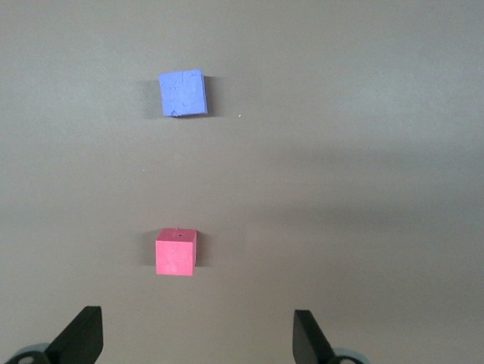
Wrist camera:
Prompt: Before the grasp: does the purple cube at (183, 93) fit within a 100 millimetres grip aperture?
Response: yes

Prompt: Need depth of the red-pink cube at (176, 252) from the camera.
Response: Looks like 521 millimetres.

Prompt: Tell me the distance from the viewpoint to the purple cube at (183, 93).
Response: The camera is 460 millimetres from the purple cube at (183, 93).

